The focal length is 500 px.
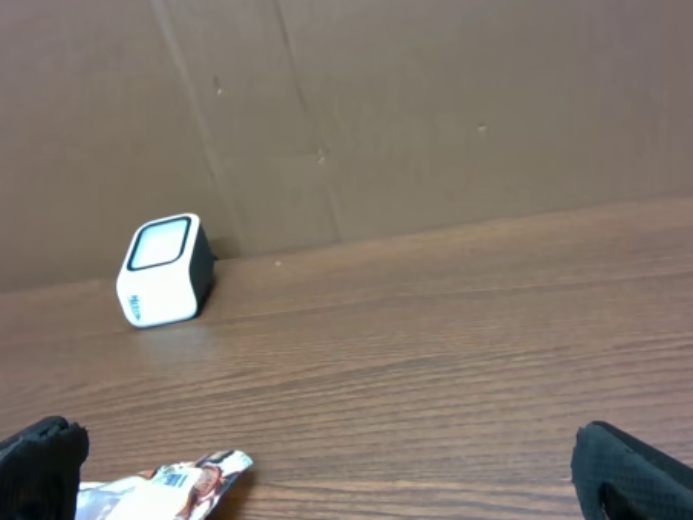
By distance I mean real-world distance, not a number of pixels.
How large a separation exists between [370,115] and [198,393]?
35.9cm

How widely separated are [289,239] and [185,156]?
0.17 m

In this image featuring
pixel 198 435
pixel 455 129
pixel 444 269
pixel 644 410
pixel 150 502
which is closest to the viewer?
pixel 150 502

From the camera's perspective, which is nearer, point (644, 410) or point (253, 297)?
point (644, 410)

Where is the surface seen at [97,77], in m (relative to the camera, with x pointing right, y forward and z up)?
(-0.317, 0.623, 0.233)

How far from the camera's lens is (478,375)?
0.37 meters

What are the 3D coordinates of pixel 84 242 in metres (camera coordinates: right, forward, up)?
(-0.407, 0.760, 0.027)

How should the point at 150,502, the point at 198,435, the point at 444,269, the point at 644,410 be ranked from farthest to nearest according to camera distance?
the point at 444,269 → the point at 198,435 → the point at 644,410 → the point at 150,502

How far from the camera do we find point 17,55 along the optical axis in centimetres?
63.2

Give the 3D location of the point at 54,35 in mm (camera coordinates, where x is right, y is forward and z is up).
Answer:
(-365, 609, 280)

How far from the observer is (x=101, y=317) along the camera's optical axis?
627mm

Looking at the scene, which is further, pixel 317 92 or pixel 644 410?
pixel 317 92

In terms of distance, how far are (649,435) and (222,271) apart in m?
0.52

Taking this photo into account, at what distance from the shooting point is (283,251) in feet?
2.26

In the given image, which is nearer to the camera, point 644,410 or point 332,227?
point 644,410

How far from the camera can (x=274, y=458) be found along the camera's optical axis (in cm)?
34.5

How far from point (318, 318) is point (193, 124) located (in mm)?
313

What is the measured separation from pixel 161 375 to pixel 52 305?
34.3cm

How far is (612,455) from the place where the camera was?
8.3 centimetres

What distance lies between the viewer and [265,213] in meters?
0.67

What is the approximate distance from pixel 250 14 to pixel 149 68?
150mm

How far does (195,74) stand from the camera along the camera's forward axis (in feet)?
1.95

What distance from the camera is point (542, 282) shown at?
46.2 cm
